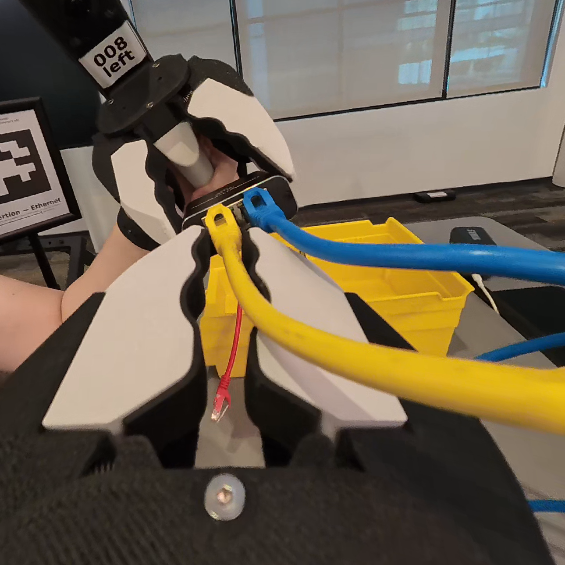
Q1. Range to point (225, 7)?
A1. 2.301 m

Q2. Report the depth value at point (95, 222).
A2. 2.577 m

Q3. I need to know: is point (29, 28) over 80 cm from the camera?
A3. Yes

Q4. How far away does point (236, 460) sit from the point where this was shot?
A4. 0.347 m

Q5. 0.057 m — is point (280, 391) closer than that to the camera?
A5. No

